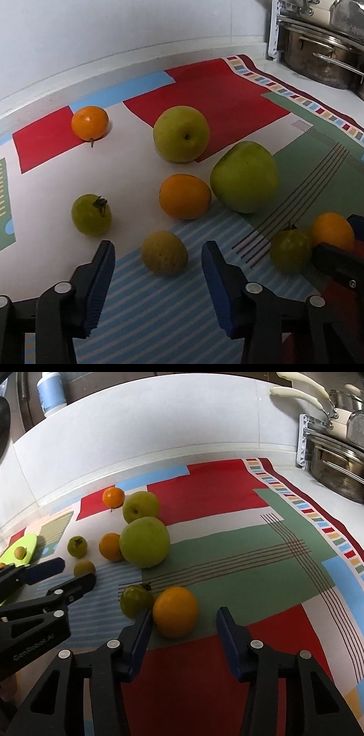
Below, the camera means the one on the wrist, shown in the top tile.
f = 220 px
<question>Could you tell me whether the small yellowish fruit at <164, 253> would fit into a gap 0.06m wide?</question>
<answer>Yep.</answer>
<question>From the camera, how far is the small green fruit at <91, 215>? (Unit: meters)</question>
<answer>Roughly 0.14m.</answer>
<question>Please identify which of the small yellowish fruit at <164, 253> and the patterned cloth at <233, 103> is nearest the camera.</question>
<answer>The small yellowish fruit is nearer the lens.</answer>
